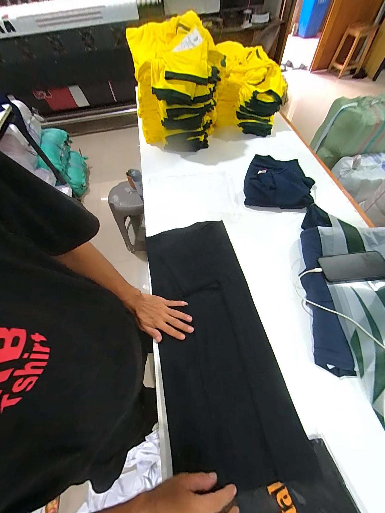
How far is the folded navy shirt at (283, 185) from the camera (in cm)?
78.2
